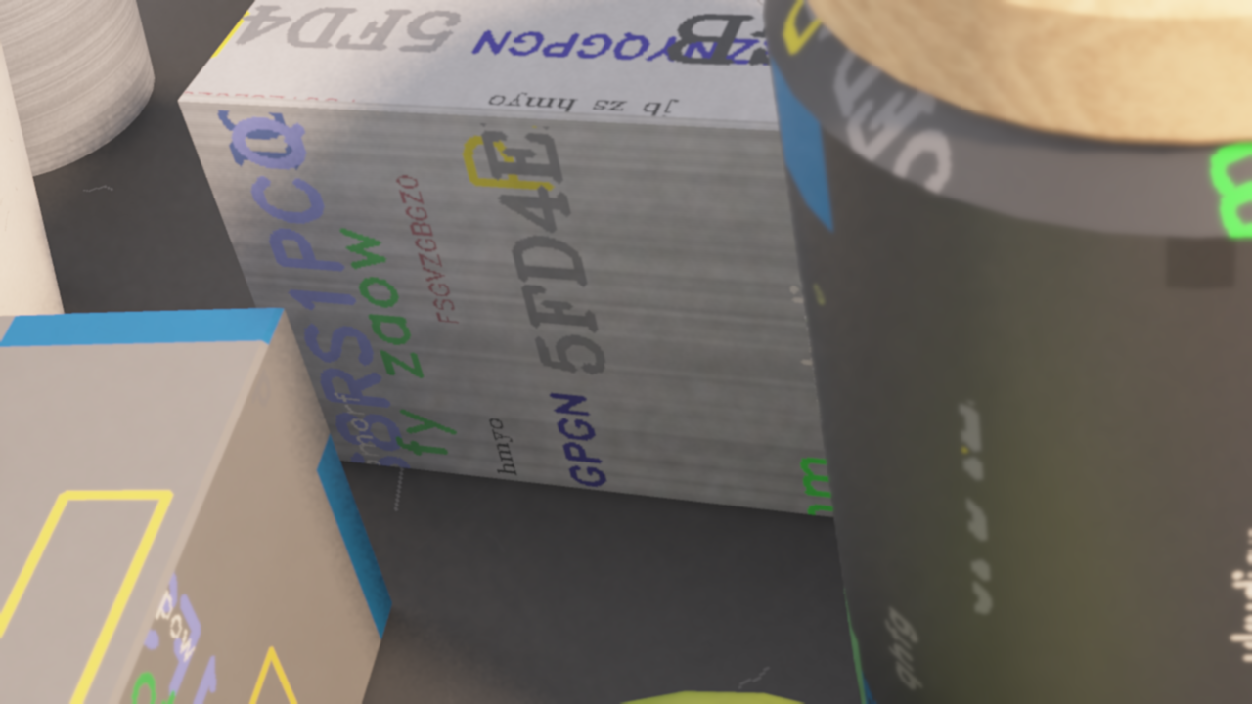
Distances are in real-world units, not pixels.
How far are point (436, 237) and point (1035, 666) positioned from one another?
131mm

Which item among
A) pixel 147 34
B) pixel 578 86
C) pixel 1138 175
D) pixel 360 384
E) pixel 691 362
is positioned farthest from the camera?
pixel 147 34

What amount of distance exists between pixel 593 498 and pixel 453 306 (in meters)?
0.042

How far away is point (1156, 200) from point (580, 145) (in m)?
0.132

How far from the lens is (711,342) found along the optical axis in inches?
11.69

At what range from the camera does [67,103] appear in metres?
0.421

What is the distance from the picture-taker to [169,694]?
24.0 centimetres

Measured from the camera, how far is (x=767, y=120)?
26.7 centimetres

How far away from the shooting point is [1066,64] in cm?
15.3

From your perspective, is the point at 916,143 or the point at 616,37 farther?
the point at 616,37

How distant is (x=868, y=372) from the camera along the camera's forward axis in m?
0.191

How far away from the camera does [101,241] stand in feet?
1.333

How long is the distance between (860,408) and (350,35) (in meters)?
0.134

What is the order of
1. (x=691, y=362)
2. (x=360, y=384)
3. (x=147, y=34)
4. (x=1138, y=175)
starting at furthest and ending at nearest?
(x=147, y=34) > (x=360, y=384) > (x=691, y=362) > (x=1138, y=175)

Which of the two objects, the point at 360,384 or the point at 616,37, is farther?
the point at 360,384

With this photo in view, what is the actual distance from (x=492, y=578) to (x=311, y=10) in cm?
9.3

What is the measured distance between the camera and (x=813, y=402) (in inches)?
11.76

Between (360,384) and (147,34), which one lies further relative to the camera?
(147,34)

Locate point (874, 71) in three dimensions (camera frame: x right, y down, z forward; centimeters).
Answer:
(2.1, -2.4, 17.2)

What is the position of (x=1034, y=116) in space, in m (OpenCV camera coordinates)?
(0.032, -0.019, 0.158)

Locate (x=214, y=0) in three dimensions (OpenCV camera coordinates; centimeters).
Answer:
(-9.7, -8.3, 47.3)

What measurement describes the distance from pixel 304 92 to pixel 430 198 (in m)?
0.024

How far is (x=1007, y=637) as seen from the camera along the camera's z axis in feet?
0.651
